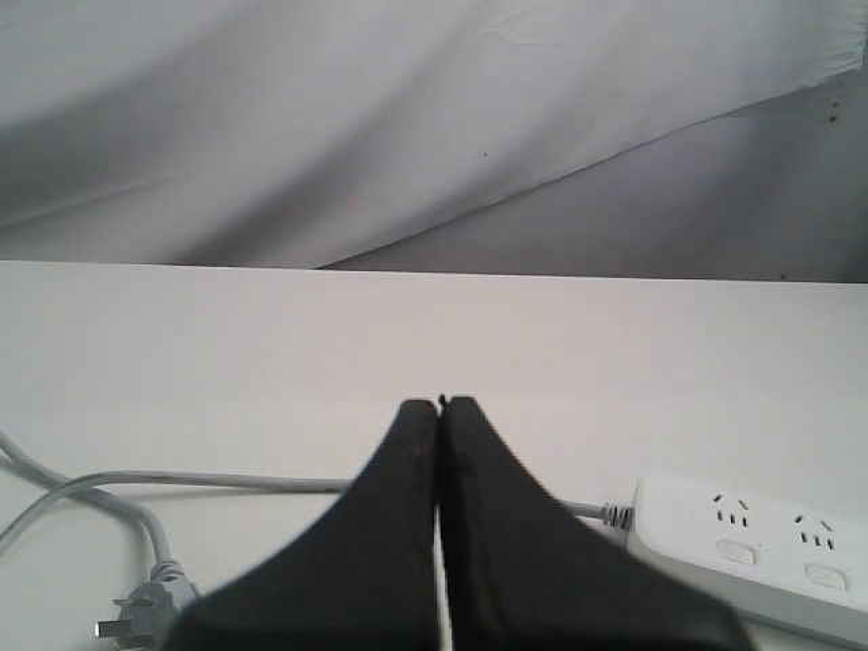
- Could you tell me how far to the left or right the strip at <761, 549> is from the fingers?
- 165 mm right, roughly.
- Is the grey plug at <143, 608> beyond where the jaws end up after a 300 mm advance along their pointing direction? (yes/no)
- No.
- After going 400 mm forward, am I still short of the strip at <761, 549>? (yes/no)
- No.
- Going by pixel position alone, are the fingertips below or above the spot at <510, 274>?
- The fingertips appear below the spot at <510, 274> in the image.
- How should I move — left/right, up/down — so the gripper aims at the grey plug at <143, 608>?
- The offset is 123 mm left and 151 mm down.
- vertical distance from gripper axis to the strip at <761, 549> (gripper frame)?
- 169 mm down in the tool frame.
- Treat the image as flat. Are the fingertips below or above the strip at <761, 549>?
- The fingertips appear above the strip at <761, 549> in the image.
